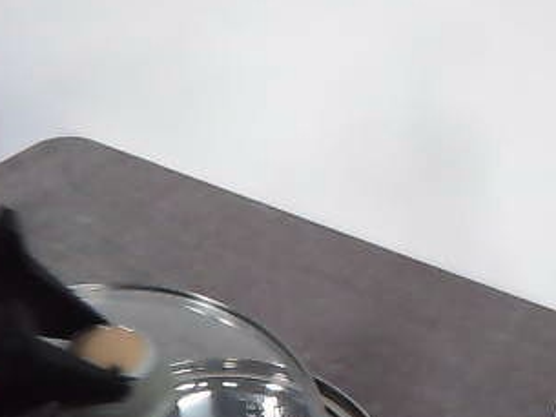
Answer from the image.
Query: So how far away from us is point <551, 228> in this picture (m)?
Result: Somewhere near 0.824 m.
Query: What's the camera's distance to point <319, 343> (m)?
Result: The camera is 0.817 m from point <319, 343>.
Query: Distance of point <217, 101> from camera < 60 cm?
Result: No
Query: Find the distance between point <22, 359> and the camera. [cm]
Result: I'd estimate 39.3 cm.
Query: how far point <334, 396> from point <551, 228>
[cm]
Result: Looks like 36.5 cm.
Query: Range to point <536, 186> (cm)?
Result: Estimated at 81.3 cm.
